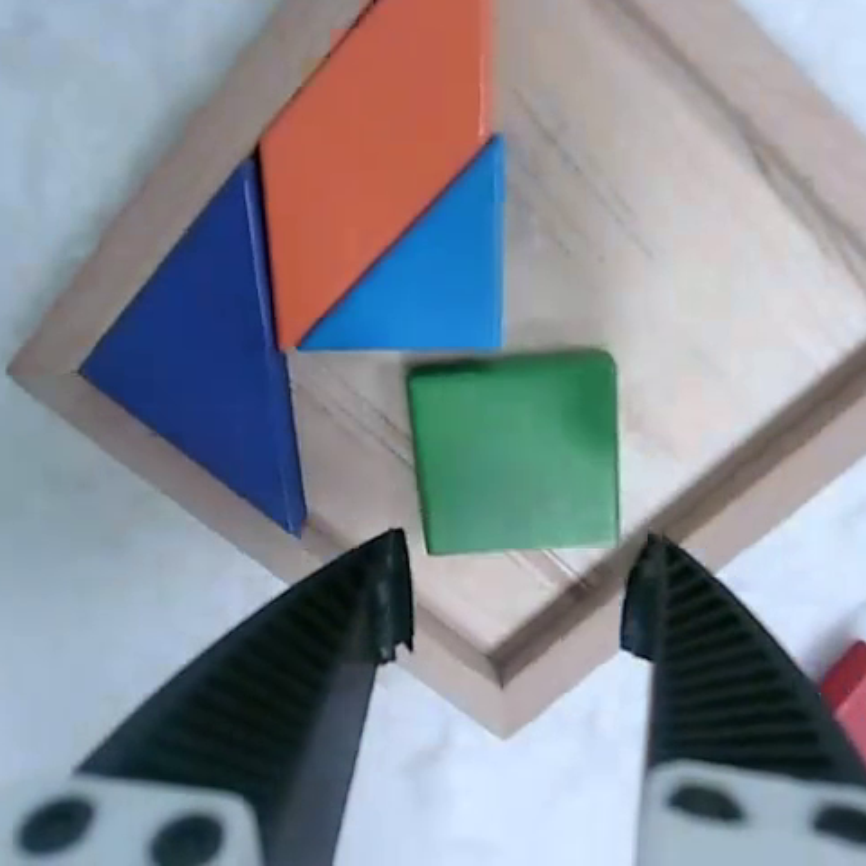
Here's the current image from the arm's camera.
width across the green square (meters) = 0.04
